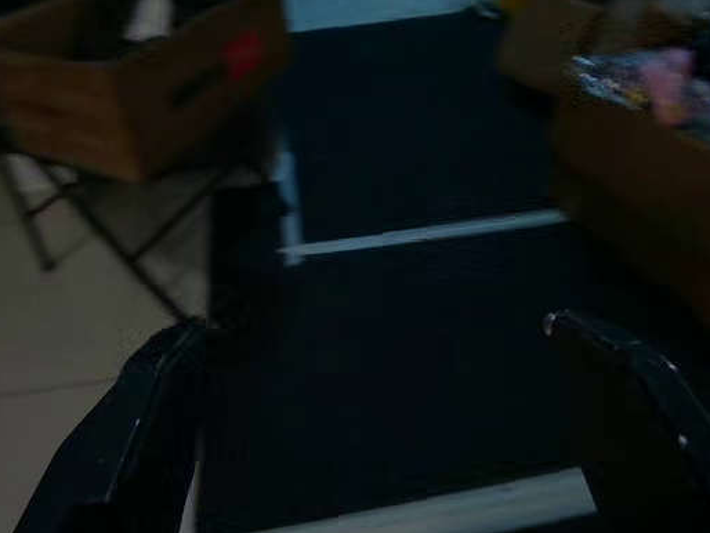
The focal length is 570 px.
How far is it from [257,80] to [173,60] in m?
0.213

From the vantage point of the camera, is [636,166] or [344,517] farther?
[636,166]

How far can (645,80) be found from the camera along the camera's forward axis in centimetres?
101.9

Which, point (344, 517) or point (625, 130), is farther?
point (625, 130)

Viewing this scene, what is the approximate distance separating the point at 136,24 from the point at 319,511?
33.70 inches

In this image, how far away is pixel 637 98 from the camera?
40.62 inches

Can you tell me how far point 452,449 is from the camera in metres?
0.940

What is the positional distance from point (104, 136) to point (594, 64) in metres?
0.890

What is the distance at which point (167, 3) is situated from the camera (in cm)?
92.5

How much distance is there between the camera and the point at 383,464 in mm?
932

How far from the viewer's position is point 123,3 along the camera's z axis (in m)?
0.973

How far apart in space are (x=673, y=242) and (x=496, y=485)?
1.893 feet

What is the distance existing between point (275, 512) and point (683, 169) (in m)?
0.901

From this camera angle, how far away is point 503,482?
35.45 inches

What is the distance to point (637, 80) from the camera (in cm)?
103.3

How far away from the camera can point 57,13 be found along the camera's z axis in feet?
3.237

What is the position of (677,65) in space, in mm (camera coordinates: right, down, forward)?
(588, -367, 1037)

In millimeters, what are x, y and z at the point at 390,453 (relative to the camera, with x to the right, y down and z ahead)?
(59, 312, 945)

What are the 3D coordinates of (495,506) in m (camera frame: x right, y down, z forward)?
(0.216, 0.370, 0.879)

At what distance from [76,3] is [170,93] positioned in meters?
0.344
